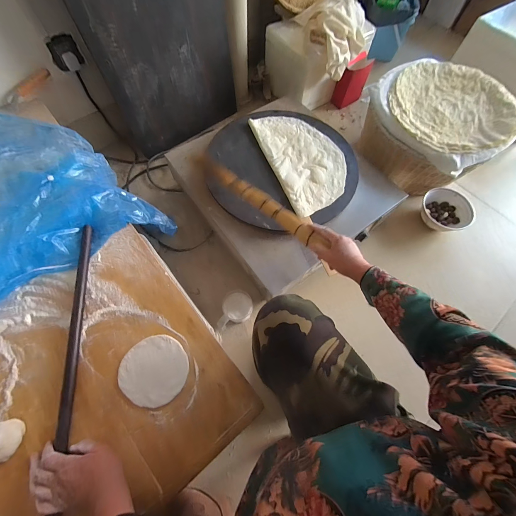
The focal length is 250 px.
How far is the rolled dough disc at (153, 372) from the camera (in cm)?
50.7
